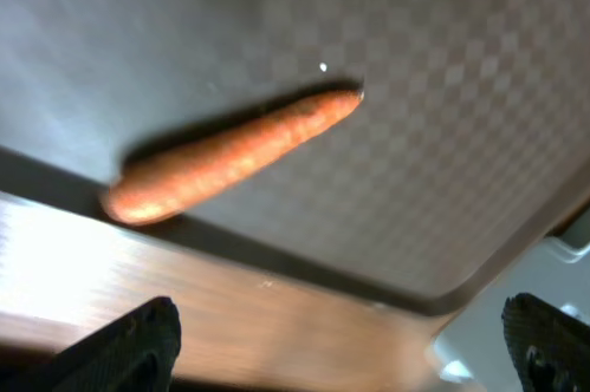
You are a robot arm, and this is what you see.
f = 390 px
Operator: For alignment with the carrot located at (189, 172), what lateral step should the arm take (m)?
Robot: left: 0.068 meters
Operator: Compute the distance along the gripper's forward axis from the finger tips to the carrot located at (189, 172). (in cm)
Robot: 8.9 centimeters
